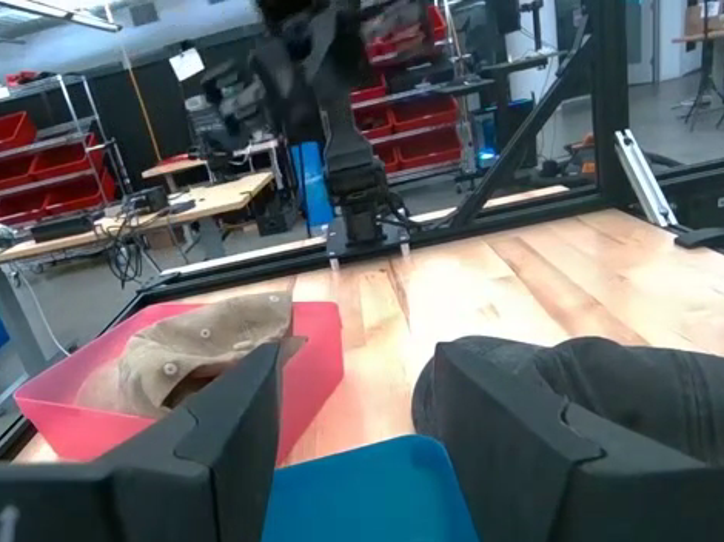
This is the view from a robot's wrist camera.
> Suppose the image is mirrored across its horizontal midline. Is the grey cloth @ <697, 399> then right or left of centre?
right
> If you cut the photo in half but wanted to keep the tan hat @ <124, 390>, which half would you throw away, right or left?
right
